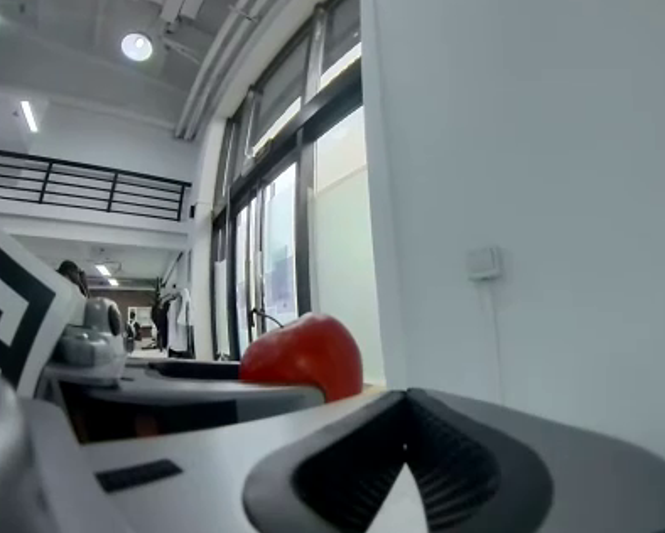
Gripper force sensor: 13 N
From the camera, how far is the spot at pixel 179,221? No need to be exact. The range from the camera to the spot at pixel 179,221 is 15 ft.
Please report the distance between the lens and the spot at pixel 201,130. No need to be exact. From where the picture was taken, the spot at pixel 201,130 is about 15 ft away.
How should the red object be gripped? Gently, around its rounded sides.
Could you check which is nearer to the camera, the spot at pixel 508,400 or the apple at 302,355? Between the spot at pixel 508,400 and the apple at 302,355, the one more in the foreground is the apple at 302,355.
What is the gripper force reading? The gripper force reading is 13 N.
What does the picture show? A low view past grey and black gripper parts shows a shiny red apple-like object in a bright white room with tall dark-framed windows and an upper railing.
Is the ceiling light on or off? The ceiling light is on.
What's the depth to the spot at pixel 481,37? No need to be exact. The spot at pixel 481,37 lies at roughly 2 ft from the camera.
